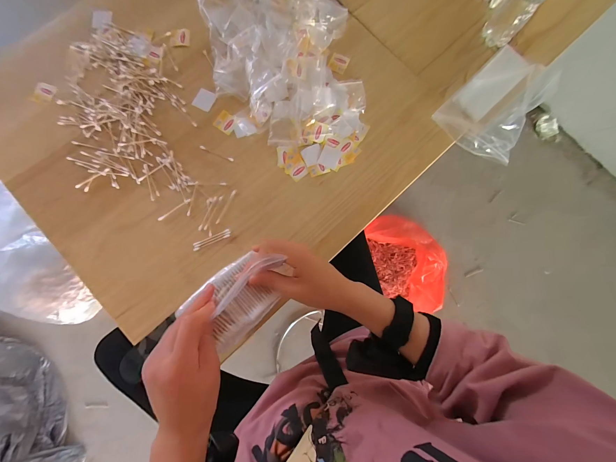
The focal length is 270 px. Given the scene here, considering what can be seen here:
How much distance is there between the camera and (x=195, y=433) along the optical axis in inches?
10.05

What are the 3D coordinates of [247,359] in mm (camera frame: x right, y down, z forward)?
(-227, 481, 1000)

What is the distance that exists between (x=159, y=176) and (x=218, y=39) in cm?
30.7

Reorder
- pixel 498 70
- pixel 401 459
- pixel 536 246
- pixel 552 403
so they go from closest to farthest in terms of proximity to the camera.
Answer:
1. pixel 401 459
2. pixel 552 403
3. pixel 498 70
4. pixel 536 246

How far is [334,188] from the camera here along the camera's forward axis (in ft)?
1.79

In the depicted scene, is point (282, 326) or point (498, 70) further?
point (282, 326)

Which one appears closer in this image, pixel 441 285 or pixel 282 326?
pixel 441 285

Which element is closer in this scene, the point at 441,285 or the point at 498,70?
the point at 498,70

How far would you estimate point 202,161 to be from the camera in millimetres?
542

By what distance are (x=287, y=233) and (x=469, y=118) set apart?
1.573 feet

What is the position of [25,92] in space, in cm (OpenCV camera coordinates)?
(-56.1, -27.5, 53.0)

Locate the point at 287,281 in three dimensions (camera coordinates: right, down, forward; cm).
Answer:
(-2.4, 6.0, 31.3)

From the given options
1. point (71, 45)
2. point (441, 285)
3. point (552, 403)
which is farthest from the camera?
point (441, 285)

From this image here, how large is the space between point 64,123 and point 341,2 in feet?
2.12

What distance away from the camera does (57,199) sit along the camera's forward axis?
0.51 meters

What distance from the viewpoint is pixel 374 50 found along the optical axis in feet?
1.97

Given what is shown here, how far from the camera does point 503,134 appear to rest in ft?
1.92

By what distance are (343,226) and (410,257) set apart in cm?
55.0

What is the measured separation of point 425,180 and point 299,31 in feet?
2.89

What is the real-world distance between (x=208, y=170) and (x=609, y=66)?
1.45 metres

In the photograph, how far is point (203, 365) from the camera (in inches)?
10.56

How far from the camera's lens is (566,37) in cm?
64.8

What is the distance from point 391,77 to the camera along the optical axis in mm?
590
